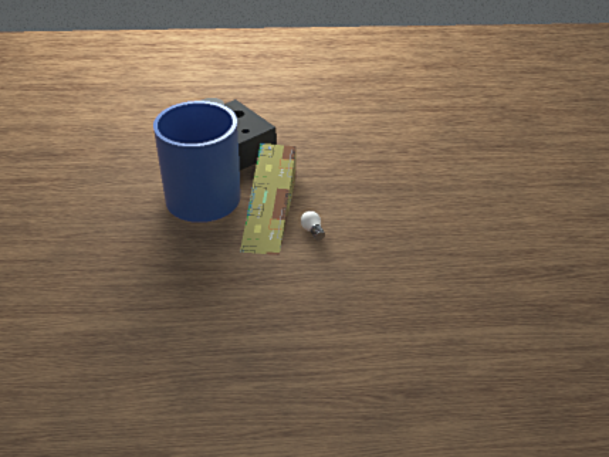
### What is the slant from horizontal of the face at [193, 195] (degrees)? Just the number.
89

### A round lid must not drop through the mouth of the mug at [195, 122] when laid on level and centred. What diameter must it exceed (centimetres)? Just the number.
8.7

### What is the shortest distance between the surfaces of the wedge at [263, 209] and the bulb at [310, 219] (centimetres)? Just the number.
1.9

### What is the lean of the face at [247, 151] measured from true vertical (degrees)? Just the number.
0

